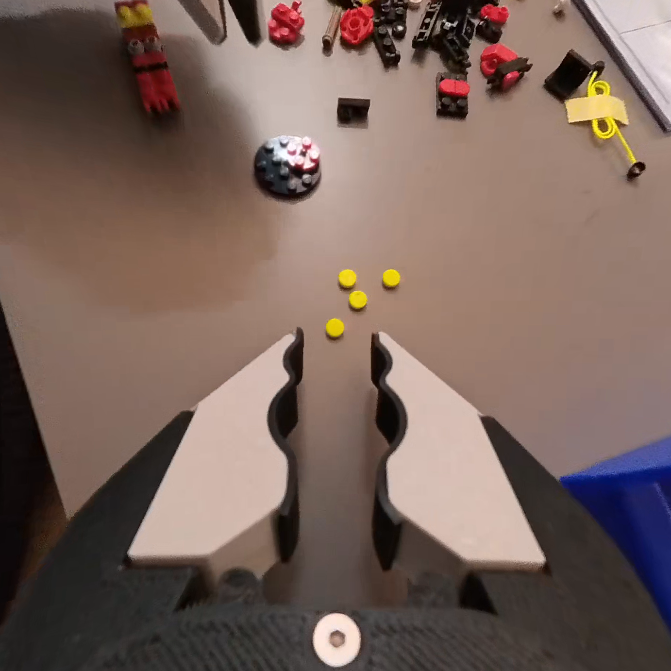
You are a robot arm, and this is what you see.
- the point at (319, 60) depth value: 22.1 centimetres.
- Euclidean the point at (610, 521)–the point at (357, 448): 8.8 centimetres.
- less depth (the point at (357, 448) vs the point at (183, 180)): The point at (357, 448).
- lens-to-point at (610, 521) distance: 11.5 centimetres.
